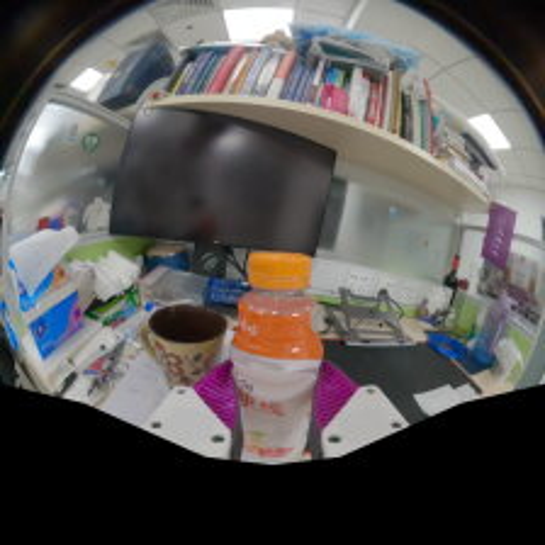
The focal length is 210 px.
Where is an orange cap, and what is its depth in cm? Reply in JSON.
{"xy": [281, 271], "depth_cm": 10.5}
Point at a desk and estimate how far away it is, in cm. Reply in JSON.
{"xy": [390, 366], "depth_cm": 37.3}
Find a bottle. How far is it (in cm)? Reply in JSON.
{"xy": [276, 361], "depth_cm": 9.8}
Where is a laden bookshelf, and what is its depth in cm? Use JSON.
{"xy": [317, 98], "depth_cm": 37.6}
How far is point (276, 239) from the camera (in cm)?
54.4
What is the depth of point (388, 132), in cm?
34.3
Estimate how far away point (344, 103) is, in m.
0.334
